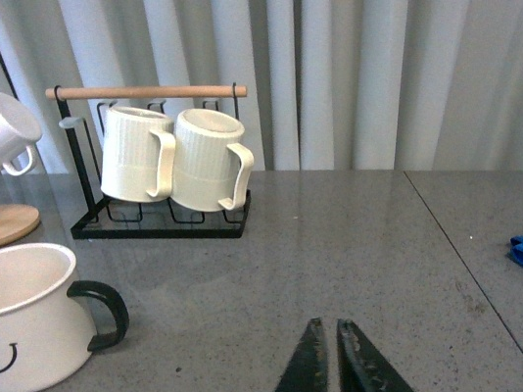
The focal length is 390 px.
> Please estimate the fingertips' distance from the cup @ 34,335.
~25.8 centimeters.
